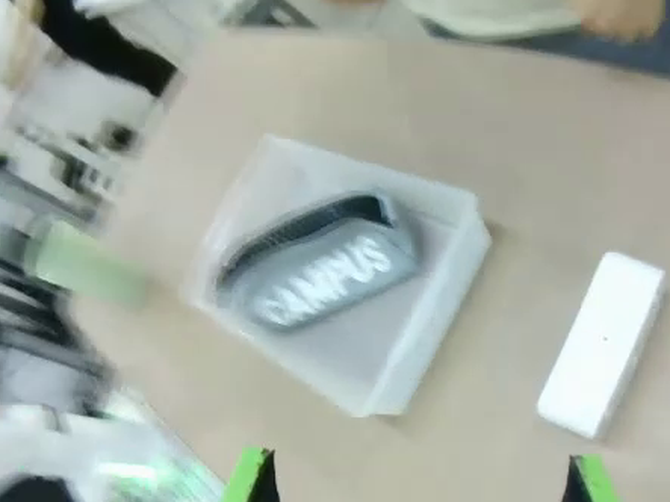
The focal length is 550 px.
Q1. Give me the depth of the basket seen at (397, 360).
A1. 17.7 inches

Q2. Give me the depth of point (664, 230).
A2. 16.3 inches

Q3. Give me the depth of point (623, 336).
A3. 13.4 inches

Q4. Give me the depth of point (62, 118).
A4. 134.9 inches

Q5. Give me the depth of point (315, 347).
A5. 23.1 inches

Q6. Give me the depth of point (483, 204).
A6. 21.0 inches

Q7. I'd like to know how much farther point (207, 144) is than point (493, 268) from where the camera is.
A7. 14.7 inches

